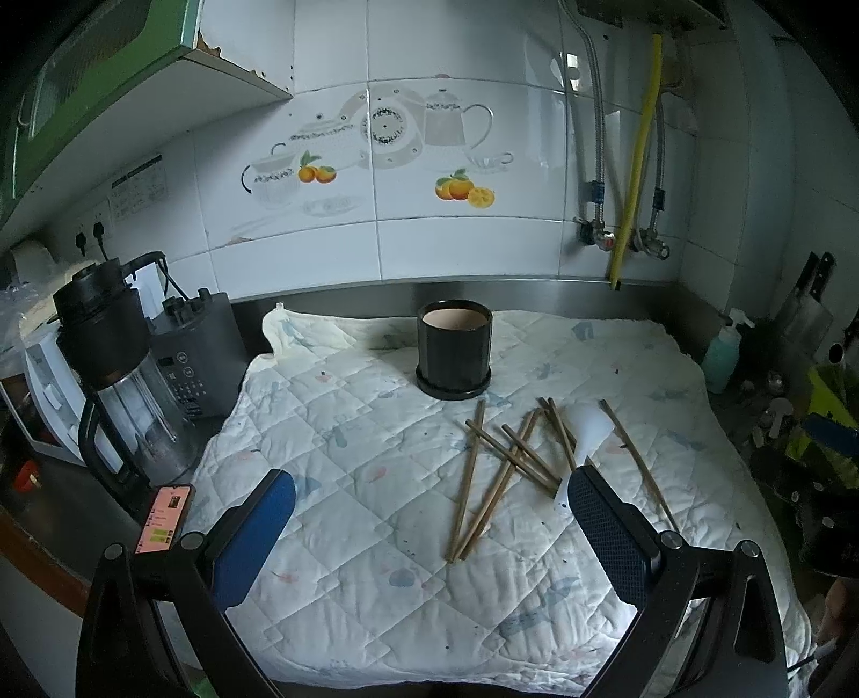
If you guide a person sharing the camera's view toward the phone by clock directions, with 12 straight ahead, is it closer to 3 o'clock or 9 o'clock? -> 9 o'clock
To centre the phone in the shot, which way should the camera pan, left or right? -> Left
